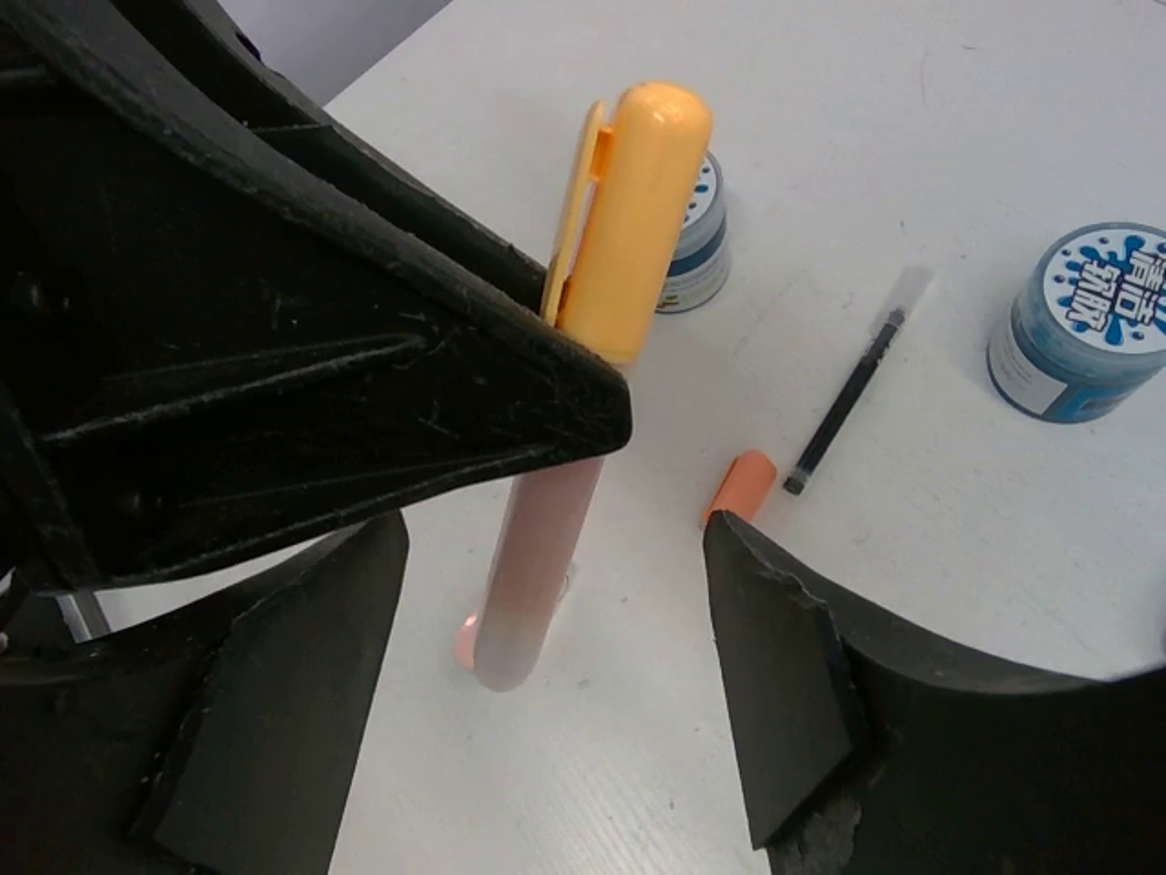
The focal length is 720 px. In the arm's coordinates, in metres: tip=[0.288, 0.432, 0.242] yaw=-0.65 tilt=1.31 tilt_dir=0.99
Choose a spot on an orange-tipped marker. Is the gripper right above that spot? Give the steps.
Orange-tipped marker: at (751, 478)
Where the gripper would land: (553, 527)
Gap right in the picture ≈ 0.042 m
Gap up in the picture ≈ 0.082 m
Picture right, in the arm's axes = (cos(yaw), sin(yaw)) = (cos(-0.65), sin(-0.65)) = (0.796, -0.605)
Picture up, in the arm's axes = (-sin(yaw), cos(yaw)) = (0.605, 0.796)
Move = gap right × picture right + gap up × picture up = 0.042 × (0.796, -0.605) + 0.082 × (0.605, 0.796) = (0.083, 0.040) m
Goal = tip + move = (0.288, 0.432) + (0.083, 0.040) = (0.371, 0.472) m
Length of the move = √(0.083² + 0.040²) = 0.092 m
Lined up (within 0.02 m)? 0.092 ≥ 0.02, so no
